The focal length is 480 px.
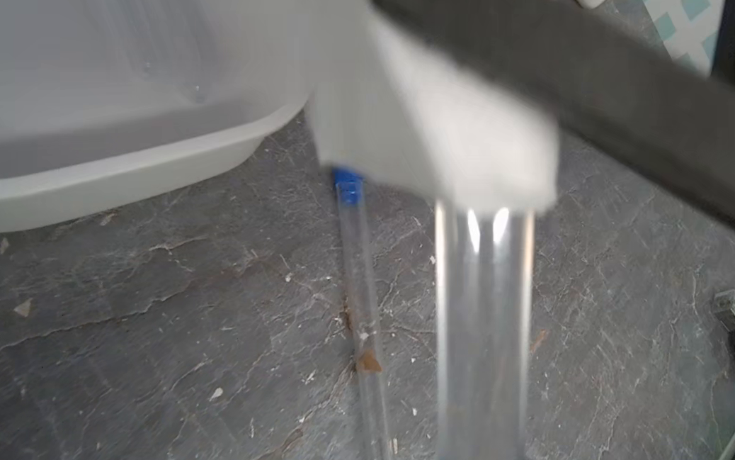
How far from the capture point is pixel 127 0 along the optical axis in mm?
268

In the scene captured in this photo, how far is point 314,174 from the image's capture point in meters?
0.28

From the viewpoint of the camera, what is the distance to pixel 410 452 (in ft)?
0.82

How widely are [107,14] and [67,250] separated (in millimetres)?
111

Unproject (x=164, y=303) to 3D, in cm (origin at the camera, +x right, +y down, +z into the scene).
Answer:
(-8.3, 3.0, 23.1)

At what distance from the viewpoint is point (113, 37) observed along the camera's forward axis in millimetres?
260

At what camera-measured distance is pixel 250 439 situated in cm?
22.6

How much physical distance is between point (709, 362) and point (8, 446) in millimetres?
467

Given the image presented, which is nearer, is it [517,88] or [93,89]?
[517,88]

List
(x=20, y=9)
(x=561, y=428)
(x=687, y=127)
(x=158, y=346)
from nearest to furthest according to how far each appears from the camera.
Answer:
(x=687, y=127)
(x=158, y=346)
(x=20, y=9)
(x=561, y=428)

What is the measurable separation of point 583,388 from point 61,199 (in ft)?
0.99

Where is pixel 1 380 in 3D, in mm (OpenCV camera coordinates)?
(-126, 50, 205)

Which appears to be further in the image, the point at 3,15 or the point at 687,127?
the point at 3,15

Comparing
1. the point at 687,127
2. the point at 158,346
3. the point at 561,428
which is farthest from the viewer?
the point at 561,428

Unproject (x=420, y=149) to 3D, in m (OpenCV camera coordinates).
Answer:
(0.007, -0.009, 0.059)

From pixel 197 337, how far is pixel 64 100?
11.3 cm

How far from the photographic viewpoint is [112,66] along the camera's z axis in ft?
0.83

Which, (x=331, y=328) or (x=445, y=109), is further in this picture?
(x=331, y=328)

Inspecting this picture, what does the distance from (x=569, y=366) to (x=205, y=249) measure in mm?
237

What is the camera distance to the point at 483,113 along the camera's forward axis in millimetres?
56

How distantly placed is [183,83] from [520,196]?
24.1 centimetres

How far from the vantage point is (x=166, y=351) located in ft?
0.74

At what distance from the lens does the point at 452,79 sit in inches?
2.20
